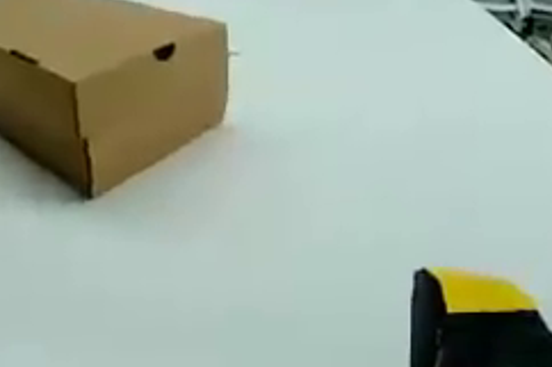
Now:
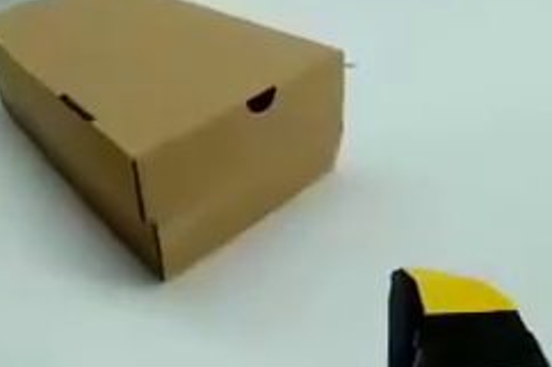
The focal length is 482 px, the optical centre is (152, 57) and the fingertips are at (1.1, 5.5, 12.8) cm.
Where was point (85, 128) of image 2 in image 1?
[30, 71]
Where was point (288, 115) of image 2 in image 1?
[184, 69]
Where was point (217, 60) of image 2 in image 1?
[130, 29]
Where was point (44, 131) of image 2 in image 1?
out of view
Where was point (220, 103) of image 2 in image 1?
[135, 50]
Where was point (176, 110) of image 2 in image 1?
[101, 56]
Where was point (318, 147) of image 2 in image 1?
[209, 101]
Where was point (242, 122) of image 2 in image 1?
[150, 66]
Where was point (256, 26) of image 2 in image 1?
[160, 10]
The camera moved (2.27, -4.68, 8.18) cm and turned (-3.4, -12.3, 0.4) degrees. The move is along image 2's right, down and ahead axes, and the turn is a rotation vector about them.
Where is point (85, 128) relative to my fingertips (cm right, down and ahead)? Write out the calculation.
Match in image 1: (30, 71)
Lens distortion: small
Without the rotation = (30, 71) rotated by (3.4, 12.3, -0.4) degrees = (136, 43)
Disparity in y = 43 − 128 = -85 px
Pixels from centre = 43 − 57 = -14 px
Depth = (focal length × move down − pixels from centre × move ahead) ÷ disparity = (482 × (-4.68) − (-14) × 8.18) ÷ (-85) = (-2255.76 − (-114.52)) ÷ (-85) = -2141.24 ÷ (-85) = 25.2 cm
Right of the camera = (x − centre x) × depth ÷ focal length = (85 − 152) × 25.2 ÷ 482 = -3.5 cm
Down from the camera = (y − centre y) × depth ÷ focal length = (128 − 57) × 25.2 ÷ 482 = 3.7 cm
Offset = (right, down, depth) − fingertips = (-3.5, 3.7, 25.2) − (1.1, 5.5, 12.8) = (-4.6, -1.8, 12.4) cm
Between the fingers? no
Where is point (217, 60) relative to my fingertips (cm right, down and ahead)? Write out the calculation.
Match in image 1: (130, 29)
Lens distortion: small
Without the rotation = (130, 29) rotated by (3.4, 12.3, -0.4) degrees = (234, -1)
Disparity in y = -1 − 60 = -61 px
Pixels from centre = -1 − 57 = -58 px
Depth = (focal length × move down − pixels from centre × move ahead) ÷ disparity = (482 × (-4.68) − (-58) × 8.18) ÷ (-61) = (-2255.76 − (-474.44)) ÷ (-61) = -1781.32 ÷ (-61) = 29.2 cm
Right of the camera = (x − centre x) × depth ÷ focal length = (217 − 152) × 29.2 ÷ 482 = 3.9 cm
Down from the camera = (y − centre y) × depth ÷ focal length = (60 − 57) × 29.2 ÷ 482 = 0.2 cm
Offset = (right, down, depth) − fingertips = (3.9, 0.2, 29.2) − (1.1, 5.5, 12.8) = (2.8, -5.3, 16.4) cm
Between the fingers? no
